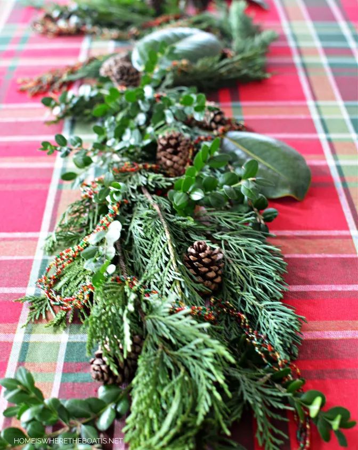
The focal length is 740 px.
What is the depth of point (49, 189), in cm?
101.6
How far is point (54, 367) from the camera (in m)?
0.810
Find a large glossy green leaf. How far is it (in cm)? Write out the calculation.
Location: (270, 162)
Edge pixels: (228, 132), (308, 188)
Size in the image = √((308 - 228)² + (188 - 132)²) = 98 px
Real size ≈ 13.0 cm
Depth = focal length × real size / size in the image = 740 × 13.0 / 98 = 98.2 cm
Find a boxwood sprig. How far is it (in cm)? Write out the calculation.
Location: (221, 186)
Edge pixels: (180, 177), (276, 211)
Size in the image = √((276 - 180)² + (211 - 177)²) = 102 px
Real size ≈ 12.4 cm
Depth = focal length × real size / size in the image = 740 × 12.4 / 102 = 90.0 cm
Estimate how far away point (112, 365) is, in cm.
75.1
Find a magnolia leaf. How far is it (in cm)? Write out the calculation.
Location: (178, 44)
Edge pixels: (132, 50), (219, 41)
Size in the image = √((219 - 132)² + (50 - 41)²) = 87 px
Real size ≈ 13.8 cm
Depth = focal length × real size / size in the image = 740 × 13.8 / 87 = 117.4 cm
